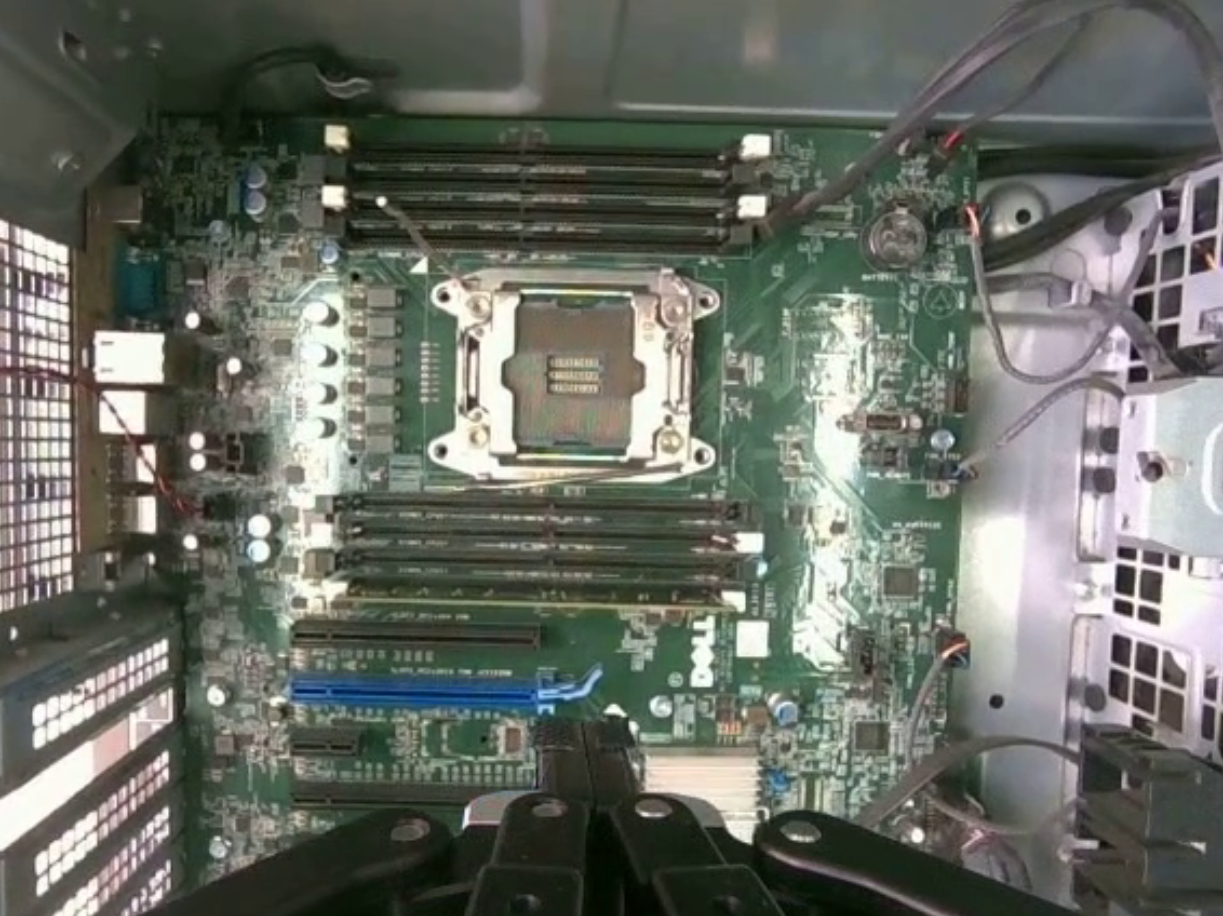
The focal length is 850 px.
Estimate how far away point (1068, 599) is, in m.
0.330
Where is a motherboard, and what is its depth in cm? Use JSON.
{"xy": [545, 437], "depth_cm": 30.7}
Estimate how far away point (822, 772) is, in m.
0.316
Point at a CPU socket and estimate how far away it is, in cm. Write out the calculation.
Location: (573, 359)
Edge pixels: (456, 373), (692, 379)
Size in pixels = √((692 - 456)² + (379 - 373)²) = 236 px
Physical size ≈ 8.4 cm
Distance = focal length · physical size / size in pixels = 850 · 8.4 / 236 = 30.3 cm
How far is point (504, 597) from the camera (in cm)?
31.0
